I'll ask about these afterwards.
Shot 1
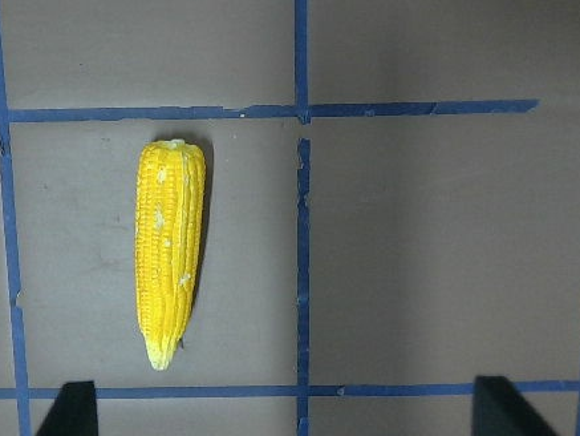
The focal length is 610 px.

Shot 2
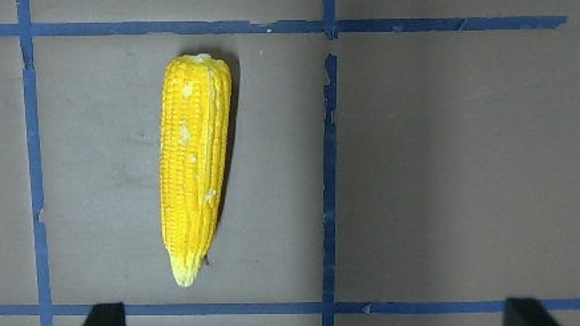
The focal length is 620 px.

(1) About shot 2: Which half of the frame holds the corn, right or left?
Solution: left
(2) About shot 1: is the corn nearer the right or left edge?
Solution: left
